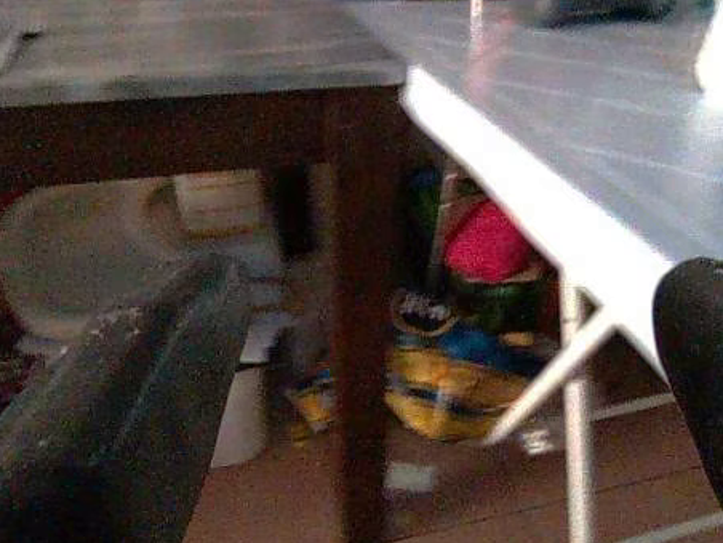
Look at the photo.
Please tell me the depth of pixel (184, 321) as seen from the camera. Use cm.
About 7.6 centimeters
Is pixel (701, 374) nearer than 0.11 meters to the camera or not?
Yes
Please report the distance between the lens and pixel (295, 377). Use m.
About 0.948 meters
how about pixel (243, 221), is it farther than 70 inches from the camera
No
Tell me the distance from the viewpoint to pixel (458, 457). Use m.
About 1.006 meters
